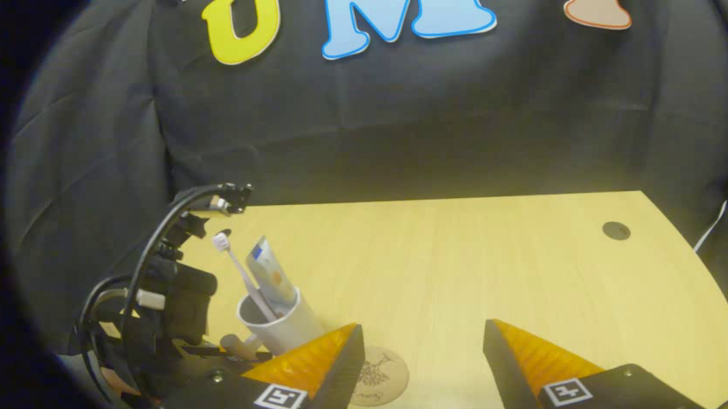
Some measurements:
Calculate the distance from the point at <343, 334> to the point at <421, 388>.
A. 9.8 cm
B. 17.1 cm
B.
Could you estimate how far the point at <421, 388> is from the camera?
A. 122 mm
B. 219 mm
B.
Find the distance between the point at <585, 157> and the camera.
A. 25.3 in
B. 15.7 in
B.
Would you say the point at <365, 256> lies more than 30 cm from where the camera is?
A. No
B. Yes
B.
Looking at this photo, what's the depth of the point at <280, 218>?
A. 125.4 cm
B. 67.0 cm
B.
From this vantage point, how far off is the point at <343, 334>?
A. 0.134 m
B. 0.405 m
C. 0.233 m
A.
